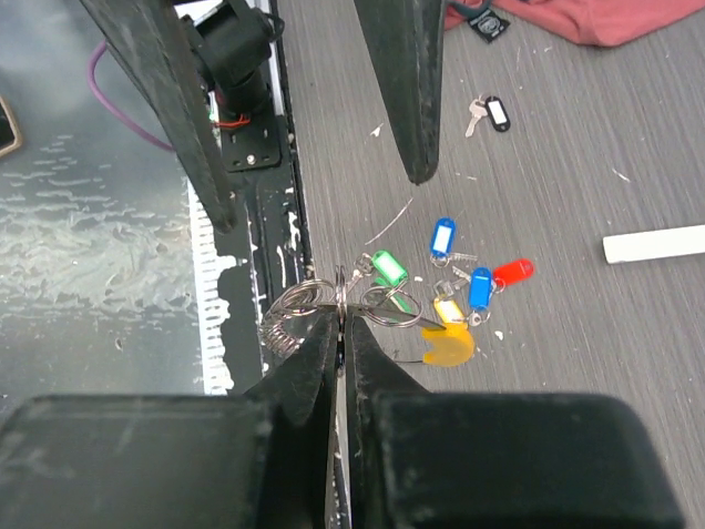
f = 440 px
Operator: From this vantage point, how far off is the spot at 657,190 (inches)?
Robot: 19.8 in
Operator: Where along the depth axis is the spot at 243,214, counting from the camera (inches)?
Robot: 20.3 in
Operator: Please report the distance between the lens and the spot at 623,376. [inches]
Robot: 18.1 in
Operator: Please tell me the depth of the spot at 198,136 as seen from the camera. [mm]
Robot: 104 mm
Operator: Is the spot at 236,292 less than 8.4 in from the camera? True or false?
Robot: False
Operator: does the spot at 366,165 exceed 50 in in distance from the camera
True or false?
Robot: False
